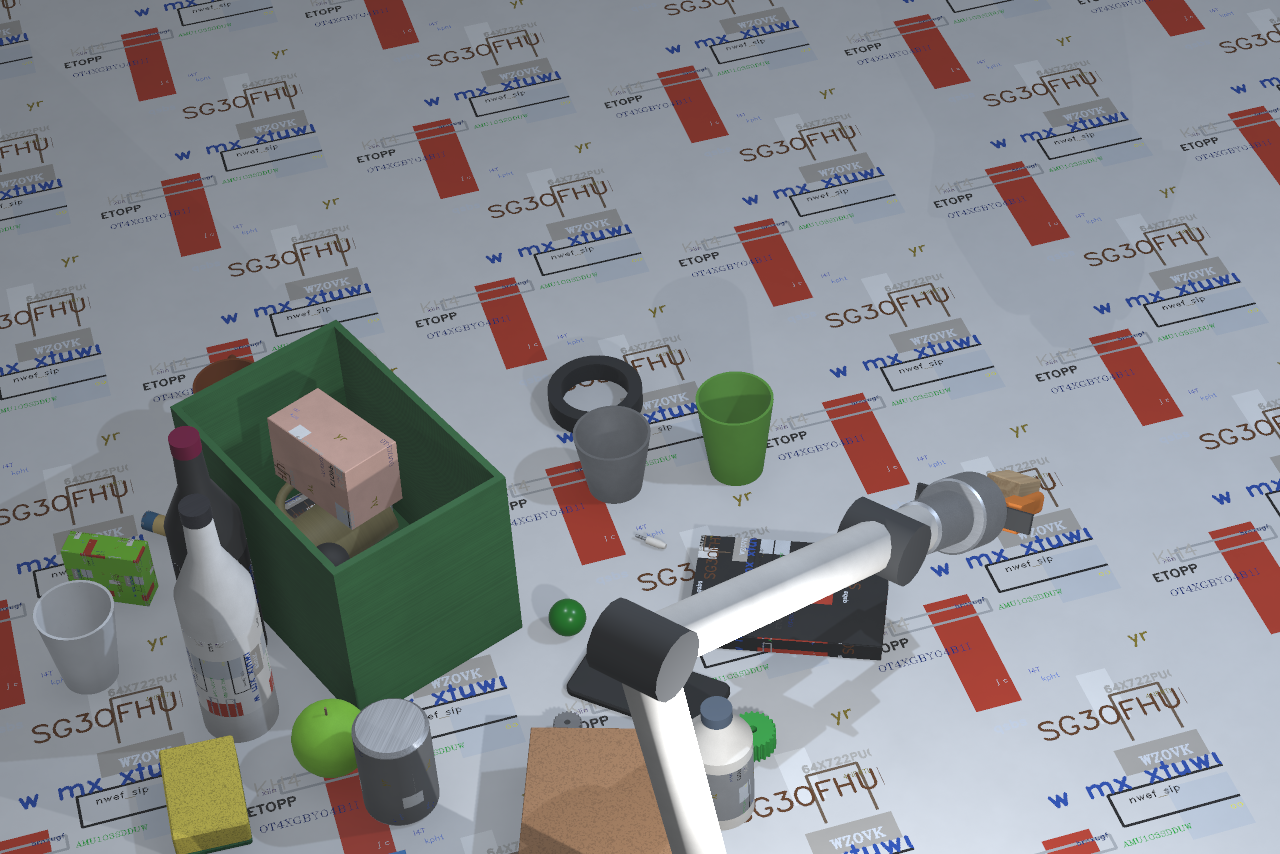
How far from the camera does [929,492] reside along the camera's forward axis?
2.554 m

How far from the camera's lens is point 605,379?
3.120 metres

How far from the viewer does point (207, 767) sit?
8.880 feet

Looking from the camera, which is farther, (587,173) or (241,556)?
(587,173)

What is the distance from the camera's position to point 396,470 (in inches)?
109.78

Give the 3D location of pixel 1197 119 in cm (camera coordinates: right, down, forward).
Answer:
(68.0, -37.5, 340.3)

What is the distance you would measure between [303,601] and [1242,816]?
92.9cm

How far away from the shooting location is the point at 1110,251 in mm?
3237

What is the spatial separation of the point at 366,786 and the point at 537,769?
164 millimetres

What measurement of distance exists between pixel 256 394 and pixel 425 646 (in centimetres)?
32.0

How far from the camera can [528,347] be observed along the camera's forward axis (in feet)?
10.385

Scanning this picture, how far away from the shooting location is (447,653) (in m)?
2.807

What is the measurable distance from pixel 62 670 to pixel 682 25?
126.5cm

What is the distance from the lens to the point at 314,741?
2.688 meters

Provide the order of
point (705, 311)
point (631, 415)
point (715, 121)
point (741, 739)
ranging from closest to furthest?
point (741, 739), point (631, 415), point (705, 311), point (715, 121)

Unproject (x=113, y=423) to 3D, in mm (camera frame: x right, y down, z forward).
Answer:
(-586, -4, 3108)

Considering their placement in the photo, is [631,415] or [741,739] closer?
[741,739]
